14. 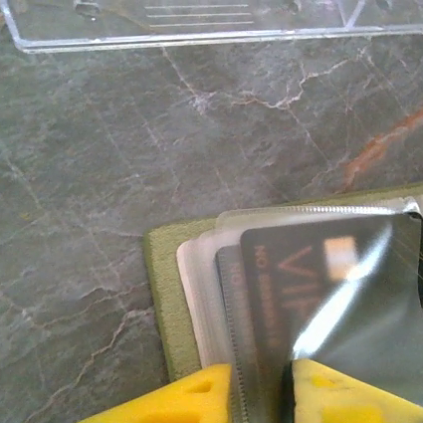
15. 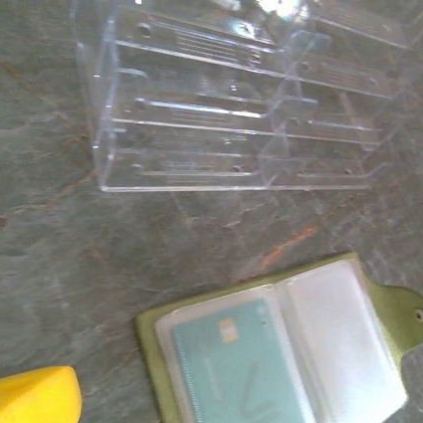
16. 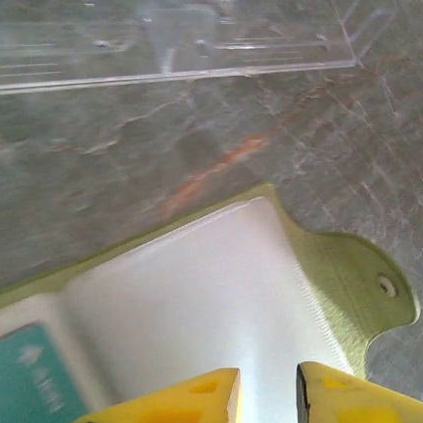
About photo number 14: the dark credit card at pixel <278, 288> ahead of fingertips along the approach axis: 17 millimeters
